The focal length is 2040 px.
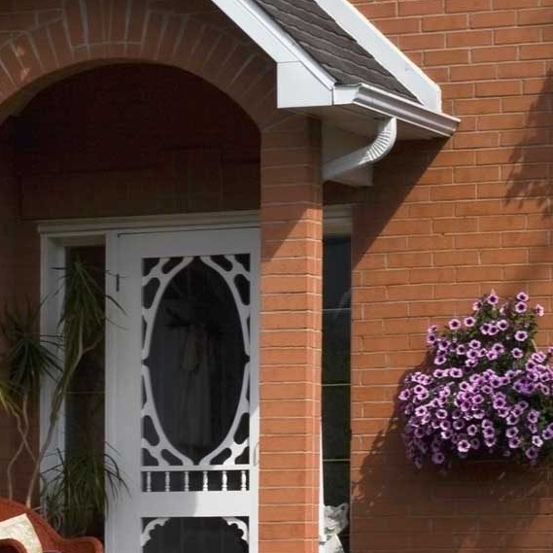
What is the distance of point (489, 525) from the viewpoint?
1021 cm

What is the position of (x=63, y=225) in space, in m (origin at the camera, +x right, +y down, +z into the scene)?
(-1.21, -0.29, 11.69)

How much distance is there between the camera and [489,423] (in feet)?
32.5

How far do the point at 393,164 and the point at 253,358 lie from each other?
55.8 inches

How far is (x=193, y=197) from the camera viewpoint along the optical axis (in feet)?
37.1

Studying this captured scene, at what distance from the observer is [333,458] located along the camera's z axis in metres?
11.2

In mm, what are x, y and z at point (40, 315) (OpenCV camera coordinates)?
(-1352, 224, 11715)

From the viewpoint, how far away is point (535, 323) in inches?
403

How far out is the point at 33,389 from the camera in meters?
11.6

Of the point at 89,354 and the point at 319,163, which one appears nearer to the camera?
the point at 319,163

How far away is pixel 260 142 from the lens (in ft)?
35.0

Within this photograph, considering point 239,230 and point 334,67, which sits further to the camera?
point 239,230

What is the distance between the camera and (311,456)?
9.68 meters

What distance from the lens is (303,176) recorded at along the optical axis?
32.0 feet

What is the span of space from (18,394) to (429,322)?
2504 mm

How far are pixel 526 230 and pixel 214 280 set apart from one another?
1.98 meters

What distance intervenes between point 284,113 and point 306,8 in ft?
2.66

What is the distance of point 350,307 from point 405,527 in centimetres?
134

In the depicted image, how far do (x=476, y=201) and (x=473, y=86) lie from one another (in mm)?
596

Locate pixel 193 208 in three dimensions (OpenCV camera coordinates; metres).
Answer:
(-0.46, -0.38, 11.32)
